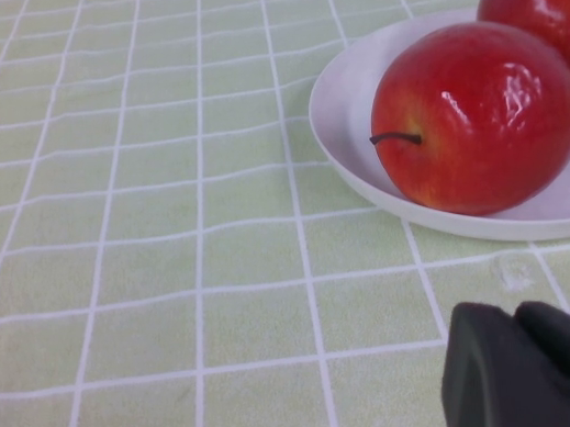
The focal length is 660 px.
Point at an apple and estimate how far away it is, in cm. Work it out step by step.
Location: (477, 110)
Edges: (423, 36), (528, 198)
Size in the image = sqrt((528 - 423)^2 + (198 - 36)^2) = 193 px
Actual size: about 8.0 cm
Depth = focal length * actual size / size in the image = 660 * 8.0 / 193 = 27.4 cm
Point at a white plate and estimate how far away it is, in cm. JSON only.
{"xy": [567, 209], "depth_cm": 29.5}
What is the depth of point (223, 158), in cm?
36.4
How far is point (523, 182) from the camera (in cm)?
25.8
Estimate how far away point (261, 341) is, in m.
0.268
